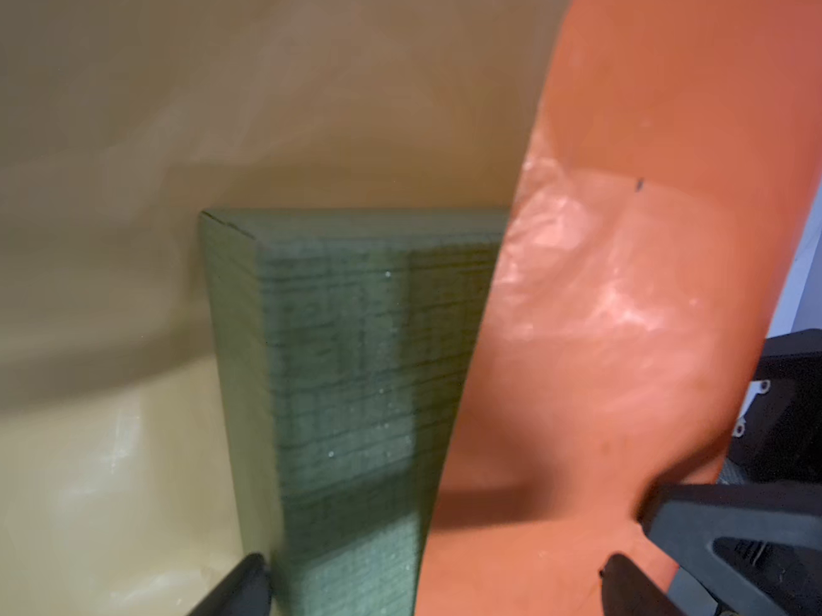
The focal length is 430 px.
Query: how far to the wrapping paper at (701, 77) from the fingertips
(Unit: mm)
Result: 102mm
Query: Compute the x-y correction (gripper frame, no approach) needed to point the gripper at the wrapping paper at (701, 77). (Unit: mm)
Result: right: 40mm; up: 92mm
